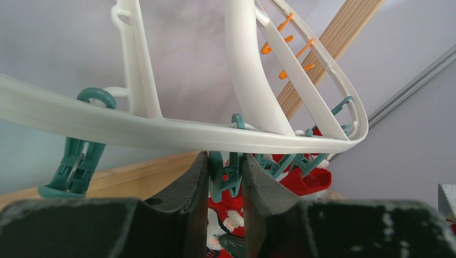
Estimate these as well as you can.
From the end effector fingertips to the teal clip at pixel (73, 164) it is 0.083m.
